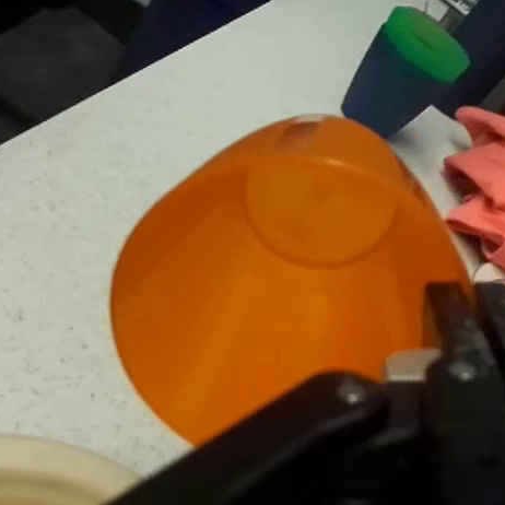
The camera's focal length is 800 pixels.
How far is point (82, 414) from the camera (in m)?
0.320
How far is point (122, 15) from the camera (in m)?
2.277
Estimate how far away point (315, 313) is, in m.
0.191
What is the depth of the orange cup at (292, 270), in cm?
18.1
